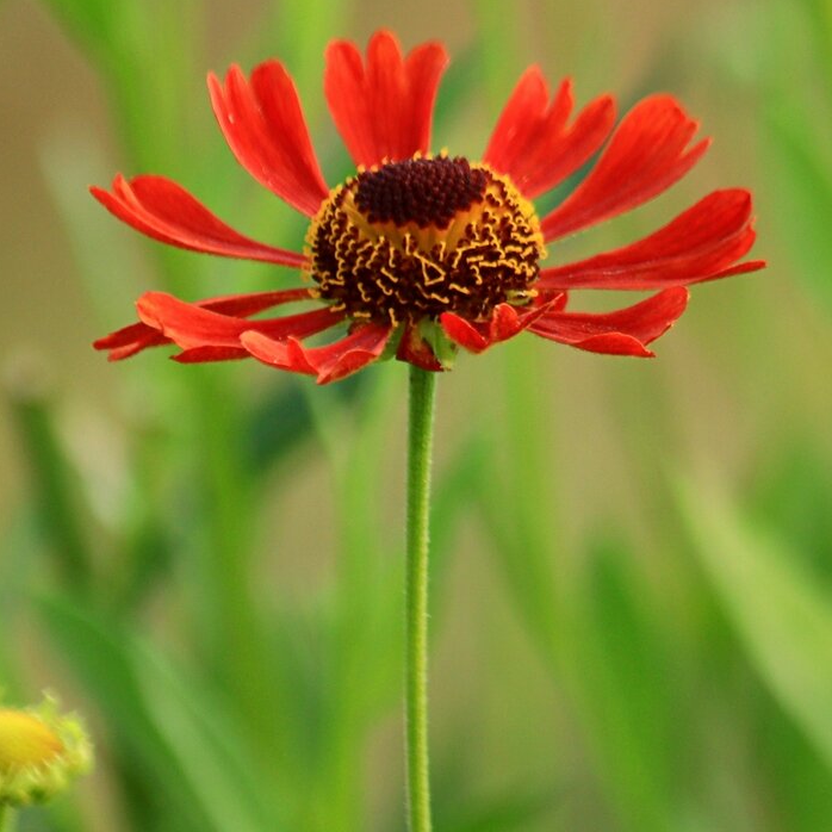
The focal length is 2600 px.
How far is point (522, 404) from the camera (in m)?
0.316
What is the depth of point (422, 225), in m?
0.211
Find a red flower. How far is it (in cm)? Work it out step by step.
Pixel: (429, 221)
Opposite edges: (115, 215), (744, 209)
Size in pixels = sqrt((744 - 115)^2 + (215 - 209)^2) = 629 px
Real size ≈ 5.1 cm
Distance from the camera = focal length * real size / size in pixels = 2600 * 5.1 / 629 = 21.1 cm
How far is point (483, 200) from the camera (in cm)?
21.2
